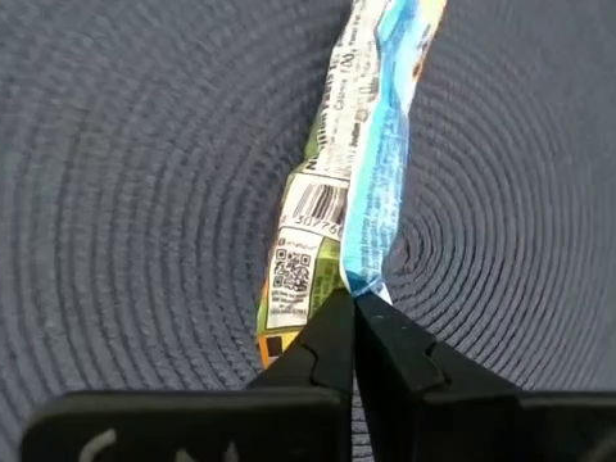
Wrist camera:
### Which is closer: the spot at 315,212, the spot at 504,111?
The spot at 315,212

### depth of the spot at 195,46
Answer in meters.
~0.128 m

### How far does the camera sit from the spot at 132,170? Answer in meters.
~0.126 m

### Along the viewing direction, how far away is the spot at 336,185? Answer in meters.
~0.114 m

